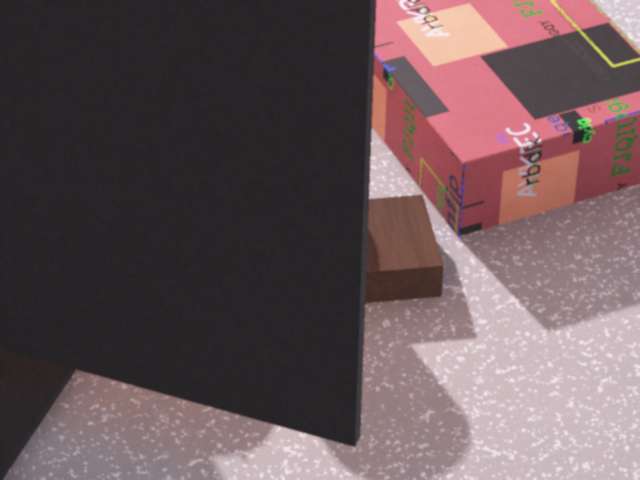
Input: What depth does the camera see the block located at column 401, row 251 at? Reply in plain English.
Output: Seen from the camera, the block located at column 401, row 251 lies at a depth of 4.6 feet.
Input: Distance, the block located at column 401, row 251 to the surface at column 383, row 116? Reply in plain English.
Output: The estimated distance from the surface at column 383, row 116 to the block located at column 401, row 251 is 0.5 feet.
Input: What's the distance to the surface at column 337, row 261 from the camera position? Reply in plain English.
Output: The picture puts the surface at column 337, row 261 at a depth of 3.7 feet.
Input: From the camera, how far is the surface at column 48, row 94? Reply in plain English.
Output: From the lens, the surface at column 48, row 94 is about 3.7 feet away.
